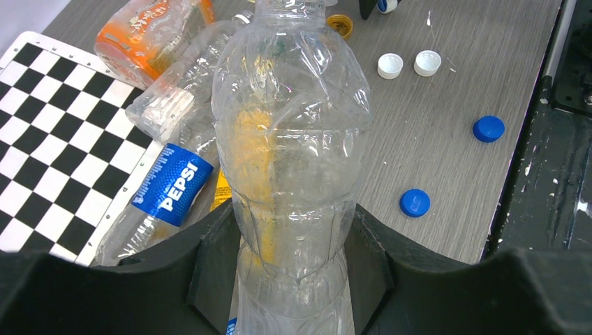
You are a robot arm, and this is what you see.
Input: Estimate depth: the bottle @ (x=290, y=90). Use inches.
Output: The camera is 3.6 in from the bottle @ (x=290, y=90).
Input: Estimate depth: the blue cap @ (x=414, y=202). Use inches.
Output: The camera is 12.8 in from the blue cap @ (x=414, y=202).
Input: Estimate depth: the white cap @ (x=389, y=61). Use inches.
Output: The camera is 15.2 in from the white cap @ (x=389, y=61).
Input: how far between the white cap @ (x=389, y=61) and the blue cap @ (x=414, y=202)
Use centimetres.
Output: I get 18.5 cm.
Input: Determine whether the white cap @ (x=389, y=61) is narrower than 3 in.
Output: Yes
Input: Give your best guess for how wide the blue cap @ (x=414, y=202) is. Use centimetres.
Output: It measures about 3.2 cm.
